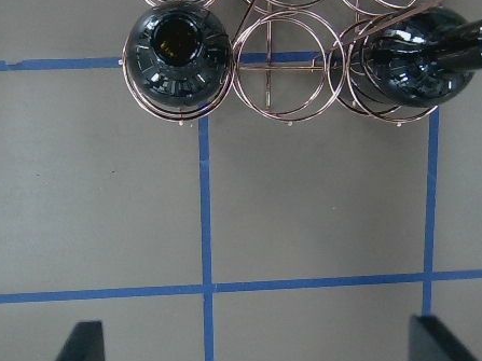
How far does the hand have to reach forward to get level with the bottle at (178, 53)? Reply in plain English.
The remaining forward travel before the fingers are even with the bottle at (178, 53) is 3.6 inches.
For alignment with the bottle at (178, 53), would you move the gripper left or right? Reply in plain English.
To line up with the bottle at (178, 53), the gripper must shift left.
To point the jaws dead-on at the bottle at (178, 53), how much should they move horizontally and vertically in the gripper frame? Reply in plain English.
To line the gripper up with the bottle at (178, 53) in its own frame, it should move 1.2 inches to the left and 3.7 inches up.
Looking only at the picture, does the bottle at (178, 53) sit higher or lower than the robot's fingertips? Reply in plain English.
The bottle at (178, 53) is higher in the picture.
